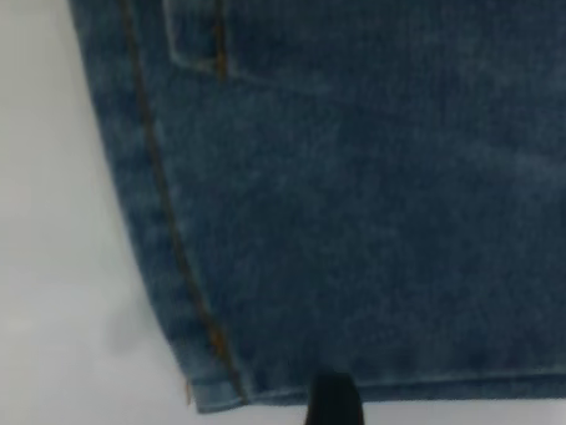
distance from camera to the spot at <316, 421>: 4 inches.
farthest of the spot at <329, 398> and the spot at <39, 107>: The spot at <39, 107>.
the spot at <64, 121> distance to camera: 10 inches.
